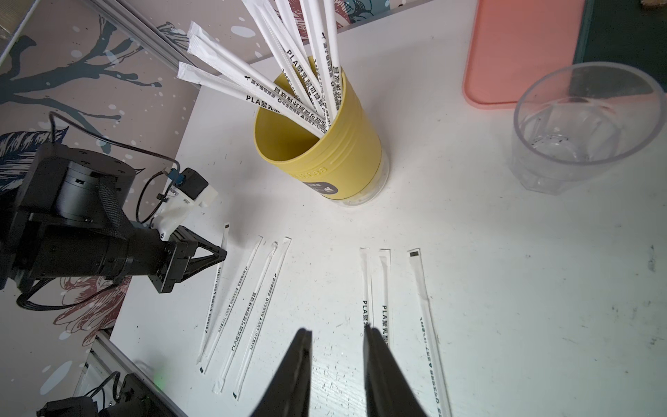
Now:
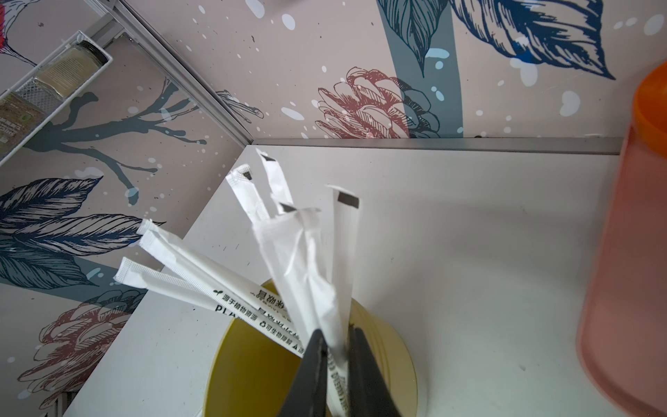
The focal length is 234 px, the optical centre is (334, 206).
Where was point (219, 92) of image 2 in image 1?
[160, 27]
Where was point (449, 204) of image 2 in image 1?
[385, 54]
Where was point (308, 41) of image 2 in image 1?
out of view
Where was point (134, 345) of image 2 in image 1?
hidden
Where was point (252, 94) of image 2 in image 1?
[198, 19]
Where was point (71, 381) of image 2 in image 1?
[103, 319]
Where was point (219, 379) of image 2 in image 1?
[260, 141]
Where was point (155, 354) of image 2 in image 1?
hidden
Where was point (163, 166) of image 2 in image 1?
[126, 113]
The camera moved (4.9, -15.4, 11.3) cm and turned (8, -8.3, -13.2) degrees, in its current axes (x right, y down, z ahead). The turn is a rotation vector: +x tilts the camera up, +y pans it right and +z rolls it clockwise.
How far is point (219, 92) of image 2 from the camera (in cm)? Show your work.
Same point in image 1: (160, 27)
Lens distortion: small, but non-square pixels can throw off triangulation
Depth: about 63.9 cm
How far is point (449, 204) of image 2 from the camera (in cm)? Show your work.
Same point in image 1: (385, 54)
Lens distortion: small, but non-square pixels can throw off triangulation
Depth: about 30.1 cm
